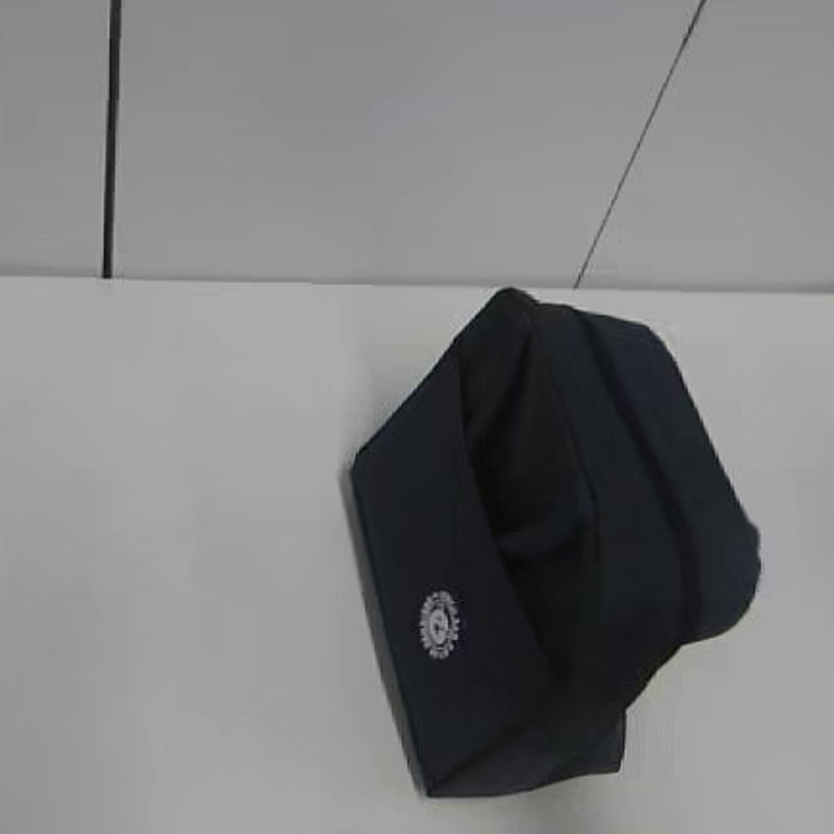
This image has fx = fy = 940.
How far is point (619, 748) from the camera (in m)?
0.440
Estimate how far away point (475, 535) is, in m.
0.427
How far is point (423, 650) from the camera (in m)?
0.435
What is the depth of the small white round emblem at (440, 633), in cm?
41.6
